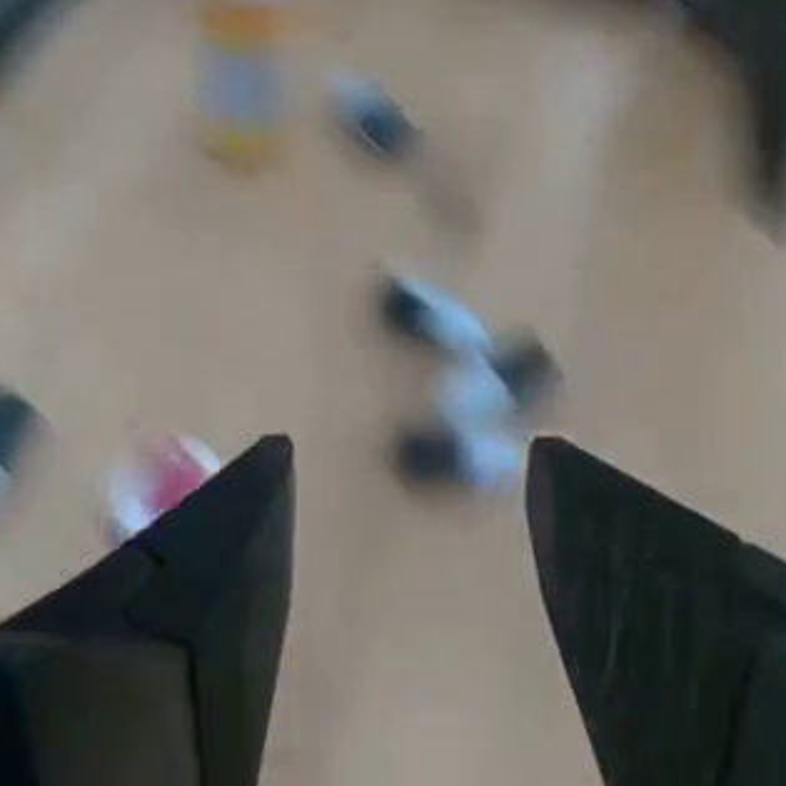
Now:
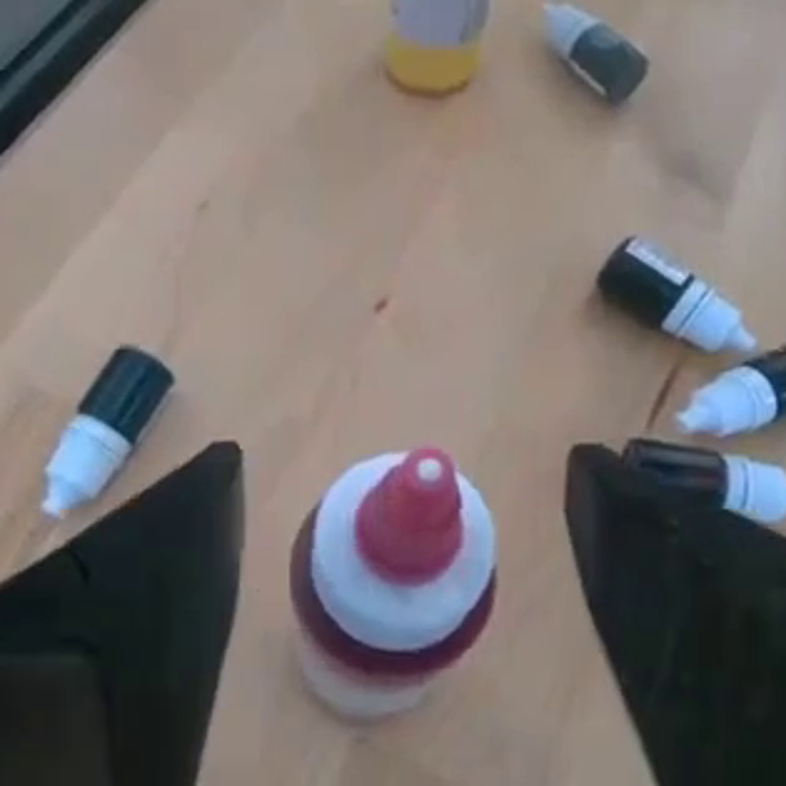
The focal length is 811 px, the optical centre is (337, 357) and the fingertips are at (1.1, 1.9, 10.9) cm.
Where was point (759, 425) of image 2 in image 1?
[493, 408]
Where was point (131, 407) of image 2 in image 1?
[5, 442]
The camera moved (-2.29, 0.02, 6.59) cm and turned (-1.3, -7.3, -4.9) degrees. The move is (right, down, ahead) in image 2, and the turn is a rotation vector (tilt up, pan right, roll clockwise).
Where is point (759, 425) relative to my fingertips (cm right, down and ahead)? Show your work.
In image 1: (493, 408)
Lens distortion: small
With the camera's turn undone = (493, 408) rotated by (1.3, 7.3, 4.9) degrees = (599, 409)
Shift in x = 599 − 759 = -160 px
Pixels from centre = 599 − 337 = 262 px
Depth = (focal length × move right − pixels from centre × move ahead) ÷ shift = (811 × (-2.29) − 262 × 6.59) ÷ (-160) = (-1857.19 − 1726.58) ÷ (-160) = -3583.77 ÷ (-160) = 22.4 cm
Right of the camera = (x − centre x) × depth ÷ focal length = (759 − 337) × 22.4 ÷ 811 = 11.7 cm
Down from the camera = (y − centre y) × depth ÷ focal length = (425 − 357) × 22.4 ÷ 811 = 1.9 cm
From the fingertips = (right, down, depth) − fingertips = (11.7, 1.9, 22.4) − (1.1, 1.9, 10.9) = (10.6, 0.0, 11.5) cm
Is that point where the fingertips would close? no
